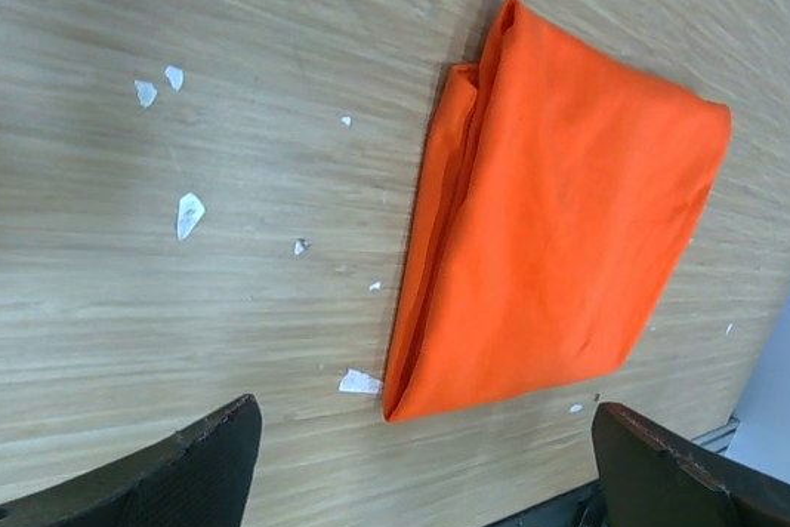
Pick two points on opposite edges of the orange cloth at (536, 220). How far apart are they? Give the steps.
Actual size ≈ 20.2 cm
Edges: (442, 410), (616, 62)
Size in pixels = sqrt((616 - 442)^2 + (410 - 62)^2) = 389 px
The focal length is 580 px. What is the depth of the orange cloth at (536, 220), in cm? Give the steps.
Depth = focal length * actual size / size in pixels = 580 * 20.2 / 389 = 30.1 cm
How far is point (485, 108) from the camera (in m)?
0.25
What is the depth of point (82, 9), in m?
0.16
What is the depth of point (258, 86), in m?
0.20
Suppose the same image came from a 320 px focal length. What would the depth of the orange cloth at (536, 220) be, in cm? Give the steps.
Depth = focal length * actual size / size in pixels = 320 * 20.2 / 389 = 16.6 cm
